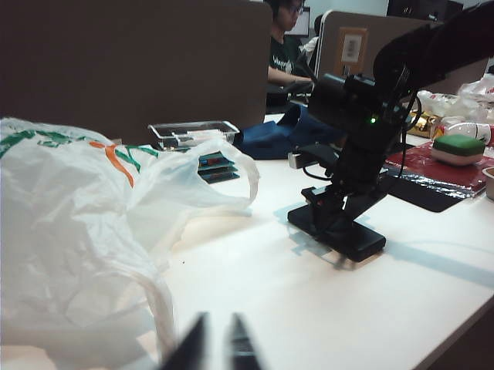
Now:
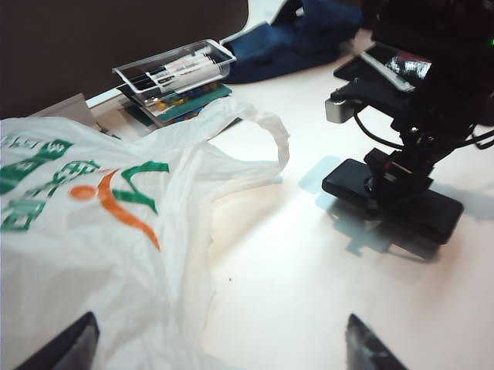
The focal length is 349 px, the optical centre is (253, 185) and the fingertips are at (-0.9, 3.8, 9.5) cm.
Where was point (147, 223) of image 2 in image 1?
[130, 173]
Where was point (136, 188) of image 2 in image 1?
[131, 155]
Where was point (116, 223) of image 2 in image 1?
[110, 165]
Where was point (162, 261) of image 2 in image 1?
[131, 193]
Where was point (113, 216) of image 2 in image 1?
[109, 161]
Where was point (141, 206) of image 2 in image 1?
[131, 164]
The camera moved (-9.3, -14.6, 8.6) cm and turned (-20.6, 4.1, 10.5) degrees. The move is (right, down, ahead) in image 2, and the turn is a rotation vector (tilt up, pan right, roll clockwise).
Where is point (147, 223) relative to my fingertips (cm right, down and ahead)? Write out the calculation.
In image 1: (130, 173)
Lens distortion: small
Without the rotation = (130, 173) rotated by (20.6, -4.1, -10.5) degrees = (79, 67)
Shift in y = 67 - 223 = -156 px
Pixels from centre = 67 - 185 = -118 px
Depth = (focal length · move down - pixels from centre · move ahead) / shift = (349 · (-14.6) - (-118) · 8.6) / (-156) = (-5095.4 - (-1014.8)) / (-156) = -4080.6 / (-156) = 26.2 cm
Right of the camera = (x - centre x) · depth / focal length = (147 - 253) · 26.2 / 349 = -8.0 cm
Down from the camera = (y - centre y) · depth / focal length = (223 - 185) · 26.2 / 349 = 2.9 cm
Offset = (right, down, depth) - fingertips = (-8.0, 2.9, 26.2) - (-0.9, 3.8, 9.5) = (-7.1, -0.9, 16.7) cm
Between the fingers? no
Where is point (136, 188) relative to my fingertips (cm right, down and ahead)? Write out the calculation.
In image 1: (131, 155)
Lens distortion: small
Without the rotation = (131, 155) rotated by (20.6, -4.1, -10.5) degrees = (73, 46)
Shift in y = 46 - 188 = -142 px
Pixels from centre = 46 - 185 = -139 px
Depth = (focal length · move down - pixels from centre · move ahead) / shift = (349 · (-14.6) - (-139) · 8.6) / (-142) = (-5095.4 - (-1195.4)) / (-142) = -3900 / (-142) = 27.5 cm
Right of the camera = (x - centre x) · depth / focal length = (136 - 253) · 27.5 / 349 = -9.2 cm
Down from the camera = (y - centre y) · depth / focal length = (188 - 185) · 27.5 / 349 = 0.2 cm
Offset = (right, down, depth) - fingertips = (-9.2, 0.2, 27.5) - (-0.9, 3.8, 9.5) = (-8.3, -3.6, 18.0) cm
Between the fingers? no
